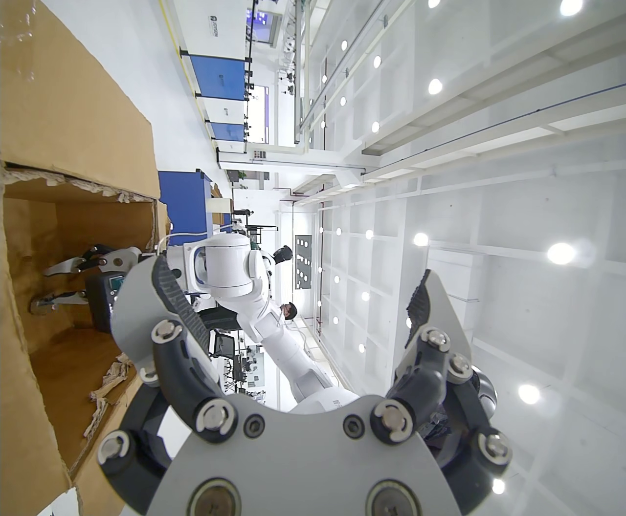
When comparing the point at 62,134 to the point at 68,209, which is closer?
the point at 62,134

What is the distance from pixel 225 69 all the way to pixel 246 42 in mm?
646

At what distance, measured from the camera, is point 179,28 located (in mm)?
2932

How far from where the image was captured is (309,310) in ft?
34.065

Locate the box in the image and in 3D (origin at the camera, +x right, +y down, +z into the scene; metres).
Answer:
(72, 107), at (-0.195, -0.132, 0.179)

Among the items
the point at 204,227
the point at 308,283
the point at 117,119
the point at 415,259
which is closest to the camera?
the point at 117,119

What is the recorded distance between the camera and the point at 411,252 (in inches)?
277.84

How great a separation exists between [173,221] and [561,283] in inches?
241.80

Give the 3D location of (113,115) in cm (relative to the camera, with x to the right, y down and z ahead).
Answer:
(-21.5, -16.8, 24.8)

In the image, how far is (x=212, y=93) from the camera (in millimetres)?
4137

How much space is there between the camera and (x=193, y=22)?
269.5 cm

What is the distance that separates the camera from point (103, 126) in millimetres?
227

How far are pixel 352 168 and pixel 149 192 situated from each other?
824.0cm

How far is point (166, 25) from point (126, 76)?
1.513m

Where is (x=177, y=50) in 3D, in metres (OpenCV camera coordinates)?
(-1.766, -2.968, 3.032)

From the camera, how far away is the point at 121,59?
1.732m

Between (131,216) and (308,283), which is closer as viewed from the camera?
(131,216)

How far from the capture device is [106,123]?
0.233m
